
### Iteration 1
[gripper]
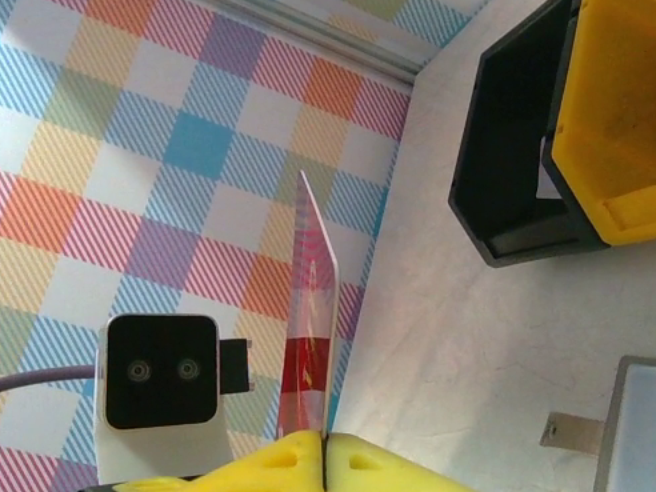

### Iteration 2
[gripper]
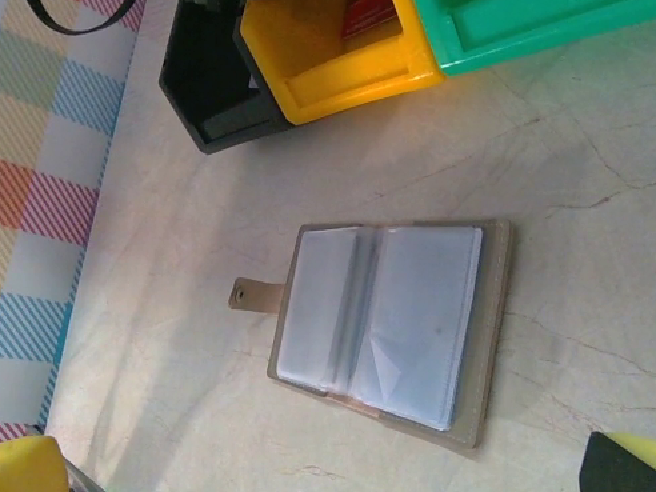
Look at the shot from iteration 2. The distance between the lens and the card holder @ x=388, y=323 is eleven inches.
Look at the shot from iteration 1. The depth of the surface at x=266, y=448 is three inches.
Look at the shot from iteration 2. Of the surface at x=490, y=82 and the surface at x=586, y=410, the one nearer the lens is the surface at x=586, y=410.
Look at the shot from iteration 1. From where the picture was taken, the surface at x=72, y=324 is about twenty-eight inches away.
